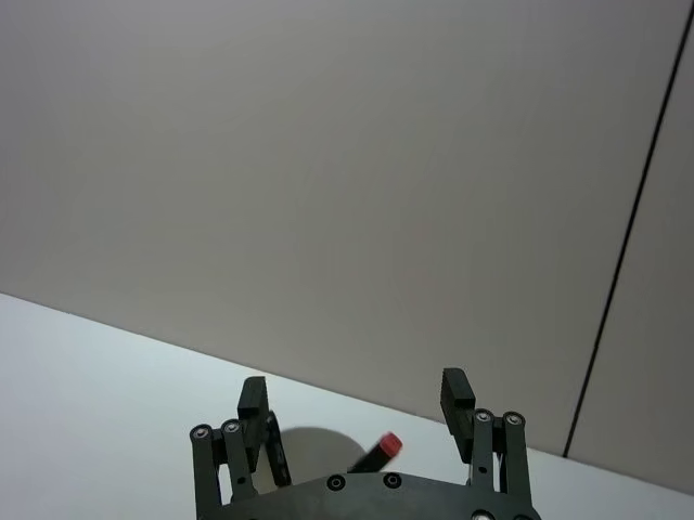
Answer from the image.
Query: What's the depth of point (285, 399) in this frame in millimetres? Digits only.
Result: 522
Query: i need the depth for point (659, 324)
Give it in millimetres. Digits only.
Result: 393
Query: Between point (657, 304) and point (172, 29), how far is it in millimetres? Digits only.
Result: 586
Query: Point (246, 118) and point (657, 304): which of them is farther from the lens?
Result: point (246, 118)
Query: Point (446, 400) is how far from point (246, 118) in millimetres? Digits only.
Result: 426
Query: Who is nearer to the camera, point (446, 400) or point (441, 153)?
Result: point (446, 400)
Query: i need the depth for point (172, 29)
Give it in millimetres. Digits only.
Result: 491
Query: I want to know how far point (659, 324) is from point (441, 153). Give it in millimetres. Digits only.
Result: 259
